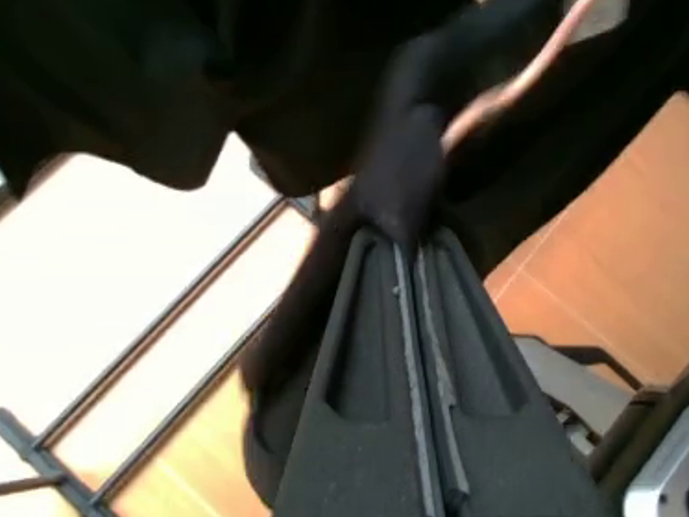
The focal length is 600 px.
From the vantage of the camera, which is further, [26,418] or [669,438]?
[26,418]

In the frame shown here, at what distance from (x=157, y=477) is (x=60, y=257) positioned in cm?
54.6

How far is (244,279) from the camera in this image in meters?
1.371

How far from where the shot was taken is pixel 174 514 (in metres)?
1.228

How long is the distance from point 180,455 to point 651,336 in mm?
1109

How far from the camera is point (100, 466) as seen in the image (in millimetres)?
1245

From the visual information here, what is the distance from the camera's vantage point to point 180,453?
1.266 meters

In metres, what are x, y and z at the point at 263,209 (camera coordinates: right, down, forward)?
(-0.192, -0.115, 1.421)

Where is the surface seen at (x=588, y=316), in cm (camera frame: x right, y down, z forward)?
(58.1, 13.9, 139.6)

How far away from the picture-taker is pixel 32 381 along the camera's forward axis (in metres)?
1.289

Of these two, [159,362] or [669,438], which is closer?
[669,438]

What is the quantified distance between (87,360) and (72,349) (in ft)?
0.140

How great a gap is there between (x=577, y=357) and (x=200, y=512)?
32.54 inches

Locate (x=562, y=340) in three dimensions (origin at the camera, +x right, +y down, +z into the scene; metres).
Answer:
(0.511, 0.193, 1.376)

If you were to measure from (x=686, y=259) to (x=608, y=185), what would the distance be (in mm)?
262

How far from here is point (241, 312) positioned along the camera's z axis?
134.7 centimetres

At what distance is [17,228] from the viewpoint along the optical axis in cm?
139.3

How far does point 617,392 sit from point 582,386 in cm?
6.6

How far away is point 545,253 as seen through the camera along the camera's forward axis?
1438 mm

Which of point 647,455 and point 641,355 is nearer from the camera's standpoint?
point 647,455

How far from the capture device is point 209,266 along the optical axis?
137.4 cm
